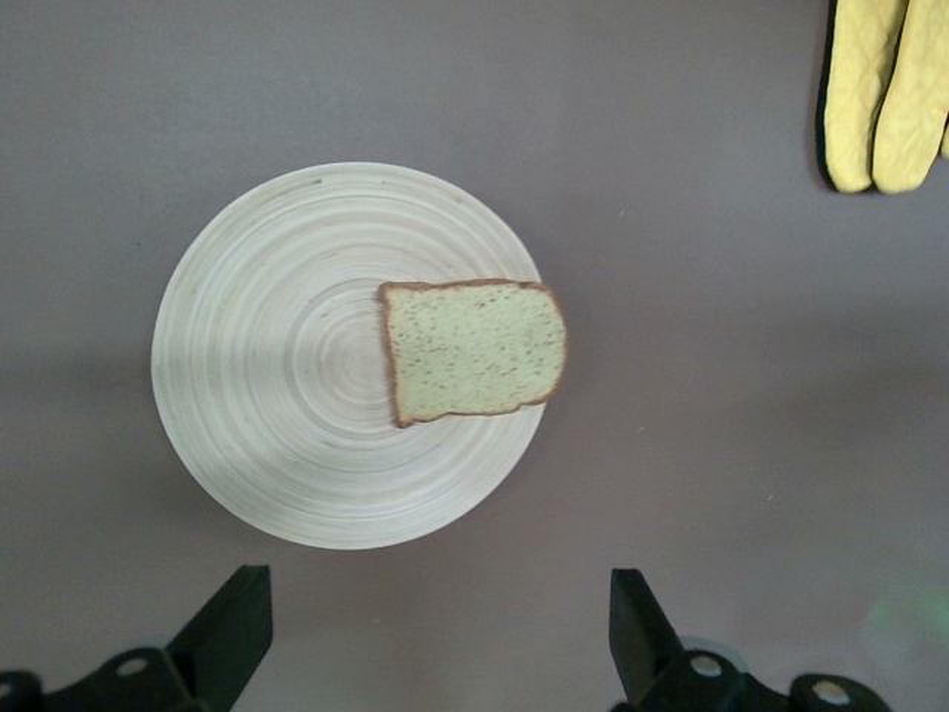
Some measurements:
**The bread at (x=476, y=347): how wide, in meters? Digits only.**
0.141

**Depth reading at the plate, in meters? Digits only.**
0.437

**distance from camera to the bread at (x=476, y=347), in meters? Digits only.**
0.454

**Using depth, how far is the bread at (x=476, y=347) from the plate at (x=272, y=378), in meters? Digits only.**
0.158

